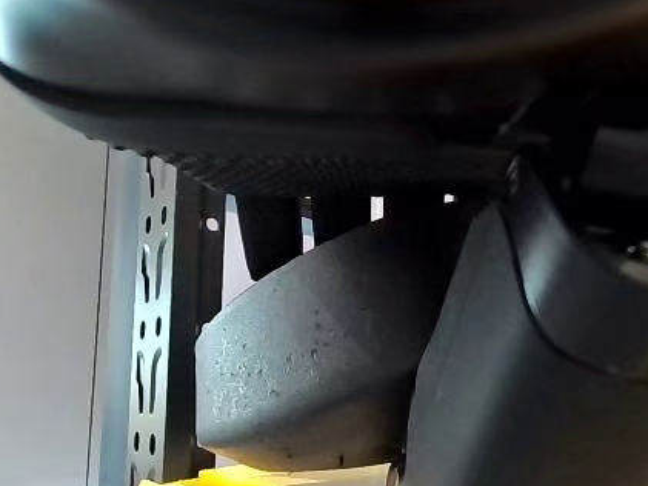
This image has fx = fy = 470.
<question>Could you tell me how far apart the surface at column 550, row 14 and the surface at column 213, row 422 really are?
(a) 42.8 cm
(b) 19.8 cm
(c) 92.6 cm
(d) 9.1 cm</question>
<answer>(d)</answer>
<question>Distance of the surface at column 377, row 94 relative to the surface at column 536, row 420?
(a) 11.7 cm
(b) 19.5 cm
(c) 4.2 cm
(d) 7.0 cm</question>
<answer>(c)</answer>
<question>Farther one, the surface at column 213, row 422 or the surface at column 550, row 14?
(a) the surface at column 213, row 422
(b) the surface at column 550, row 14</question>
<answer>(a)</answer>
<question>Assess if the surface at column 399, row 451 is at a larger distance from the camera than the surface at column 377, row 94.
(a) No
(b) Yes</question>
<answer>(b)</answer>
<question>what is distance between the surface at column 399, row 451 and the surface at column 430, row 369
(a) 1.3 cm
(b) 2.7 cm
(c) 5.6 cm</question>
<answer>(b)</answer>
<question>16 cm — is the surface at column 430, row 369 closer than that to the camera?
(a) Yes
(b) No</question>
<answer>(a)</answer>
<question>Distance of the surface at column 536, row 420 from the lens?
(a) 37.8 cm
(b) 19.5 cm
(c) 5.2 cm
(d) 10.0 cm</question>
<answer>(c)</answer>
